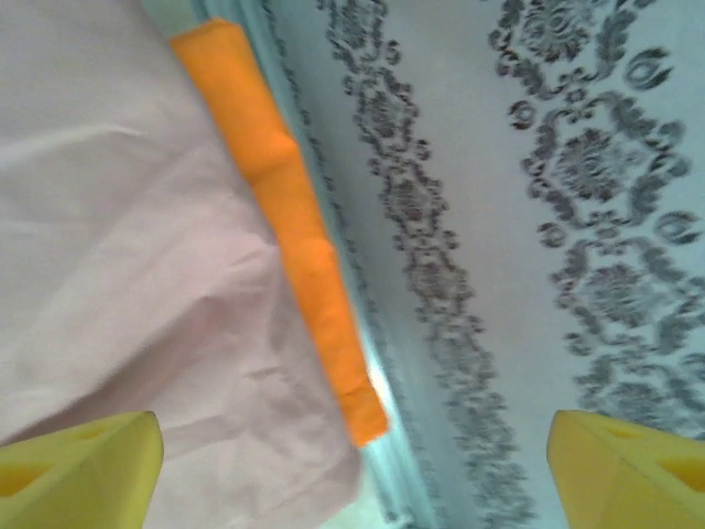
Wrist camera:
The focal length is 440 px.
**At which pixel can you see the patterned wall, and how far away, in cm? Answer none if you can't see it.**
(529, 222), 21 cm

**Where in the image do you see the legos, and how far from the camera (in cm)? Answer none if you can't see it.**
none

